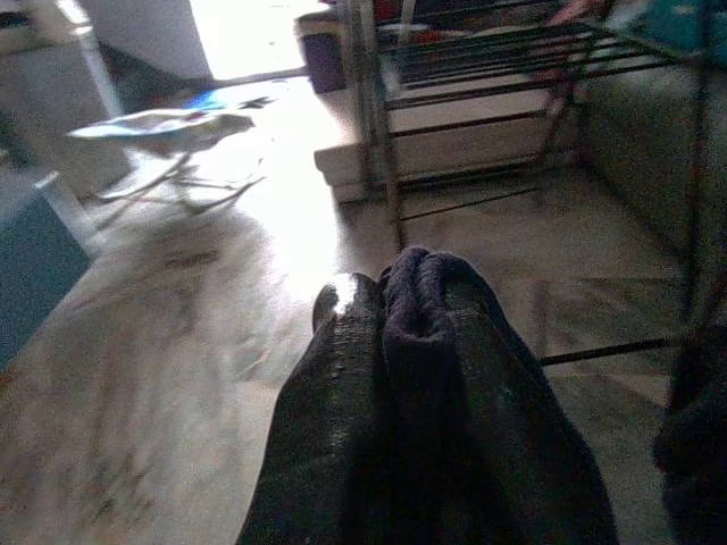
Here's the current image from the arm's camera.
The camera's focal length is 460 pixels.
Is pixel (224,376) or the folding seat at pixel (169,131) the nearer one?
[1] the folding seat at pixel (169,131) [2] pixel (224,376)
[2] pixel (224,376)
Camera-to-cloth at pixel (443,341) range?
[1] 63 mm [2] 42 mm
[1] 63 mm
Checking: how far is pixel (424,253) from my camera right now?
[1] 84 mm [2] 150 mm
[1] 84 mm
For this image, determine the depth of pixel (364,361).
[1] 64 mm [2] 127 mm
[1] 64 mm
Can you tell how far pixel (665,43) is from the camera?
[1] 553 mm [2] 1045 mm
[2] 1045 mm
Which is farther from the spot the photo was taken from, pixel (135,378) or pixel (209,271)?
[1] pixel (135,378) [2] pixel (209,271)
[2] pixel (209,271)
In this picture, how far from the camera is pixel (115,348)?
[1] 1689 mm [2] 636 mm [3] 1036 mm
[3] 1036 mm
